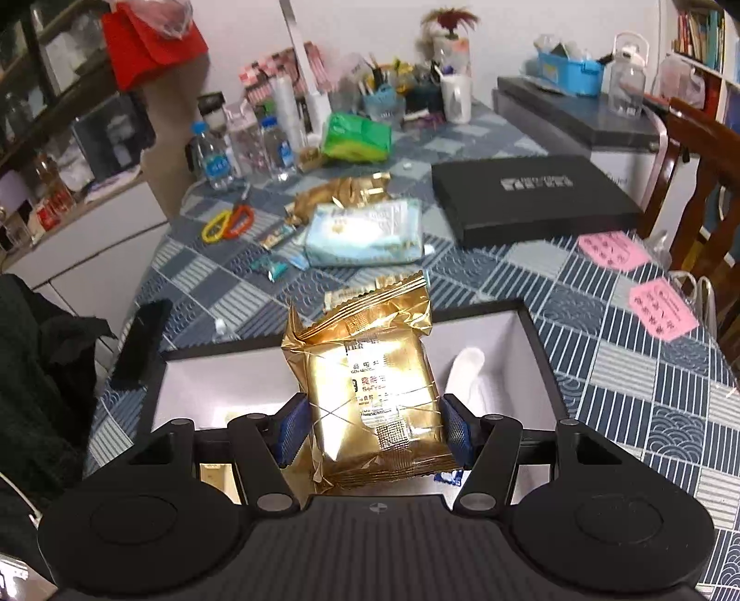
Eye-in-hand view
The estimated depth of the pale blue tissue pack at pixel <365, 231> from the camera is 45 cm.
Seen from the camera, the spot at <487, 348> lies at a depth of 29 cm.
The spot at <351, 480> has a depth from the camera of 12 cm.
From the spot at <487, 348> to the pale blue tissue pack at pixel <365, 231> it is 24 cm.
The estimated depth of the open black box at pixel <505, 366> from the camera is 29 cm.
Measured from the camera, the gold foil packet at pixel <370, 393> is 13 cm away.
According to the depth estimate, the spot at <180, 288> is 51 cm from the camera.
